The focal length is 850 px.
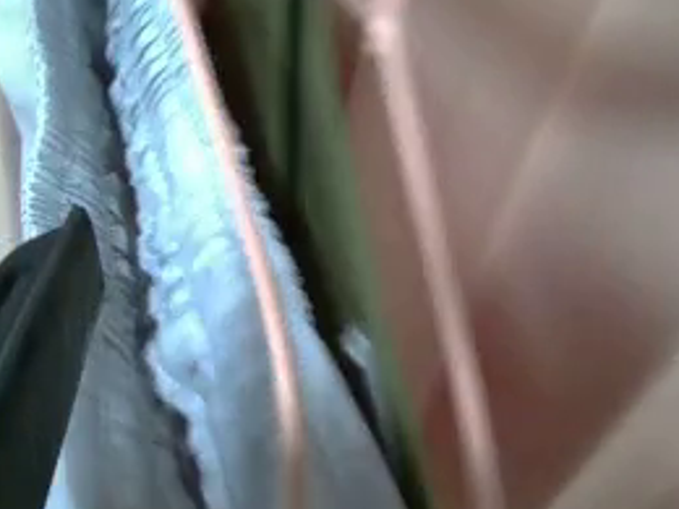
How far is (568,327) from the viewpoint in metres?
0.516

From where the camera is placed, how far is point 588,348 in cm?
52.2

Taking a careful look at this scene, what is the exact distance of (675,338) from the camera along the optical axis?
487 millimetres

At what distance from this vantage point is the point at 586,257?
18.57 inches

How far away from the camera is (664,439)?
21.85 inches

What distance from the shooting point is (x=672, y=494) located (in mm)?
593

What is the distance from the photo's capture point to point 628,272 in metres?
0.468

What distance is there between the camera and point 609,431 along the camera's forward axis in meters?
0.566
